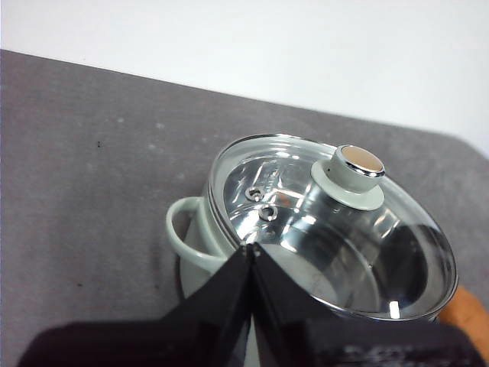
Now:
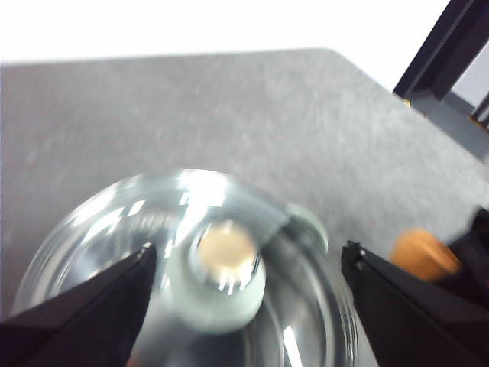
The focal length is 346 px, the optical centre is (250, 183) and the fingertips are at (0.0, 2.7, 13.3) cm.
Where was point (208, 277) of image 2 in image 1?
[348, 161]
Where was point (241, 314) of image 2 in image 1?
[364, 202]
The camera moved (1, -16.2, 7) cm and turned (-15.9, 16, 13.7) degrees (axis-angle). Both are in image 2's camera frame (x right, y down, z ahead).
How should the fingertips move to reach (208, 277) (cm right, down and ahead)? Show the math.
Match in image 1: (348, 161)
Lens distortion: small
Corrected for the turn = (348, 161) rotated by (15.9, -16, -13.7) degrees = (232, 51)
Parallax in y = 51 - 277 = -226 px
Pixels from centre = 51 - 183 = -132 px
Depth = (focal length * move down - pixels from centre * move ahead) / parallax = (346 * (-16.2) - (-132) * 7) / (-226) = (-5605.2 - (-924)) / (-226) = -4681.2 / (-226) = 20.7 cm
Right of the camera = (x - centre x) * depth / focal length = (208 - 250) * 20.7 / 346 = -2.5 cm
Down from the camera = (y - centre y) * depth / focal length = (277 - 183) * 20.7 / 346 = 5.6 cm
Offset = (right, down, depth) - fingertips = (-2.5, 5.6, 20.7) - (0.0, 2.7, 13.3) = (-2.5, 2.9, 7.4) cm
Would the fingertips close on that exact spot? no
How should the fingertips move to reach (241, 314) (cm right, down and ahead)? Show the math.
Match in image 1: (364, 202)
Lens distortion: small
Corrected for the turn = (364, 202) rotated by (15.9, -16, -13.7) degrees = (255, 90)
Parallax in y = 90 - 314 = -224 px
Pixels from centre = 90 - 183 = -93 px
Depth = (focal length * move down - pixels from centre * move ahead) / parallax = (346 * (-16.2) - (-93) * 7) / (-224) = (-5605.2 - (-651)) / (-224) = -4954.2 / (-224) = 22.1 cm
Right of the camera = (x - centre x) * depth / focal length = (241 - 250) * 22.1 / 346 = -0.6 cm
Down from the camera = (y - centre y) * depth / focal length = (314 - 183) * 22.1 / 346 = 8.4 cm
Offset = (right, down, depth) - fingertips = (-0.6, 8.4, 22.1) - (0.0, 2.7, 13.3) = (-0.6, 5.7, 8.8) cm
Would the fingertips close on that exact spot? no
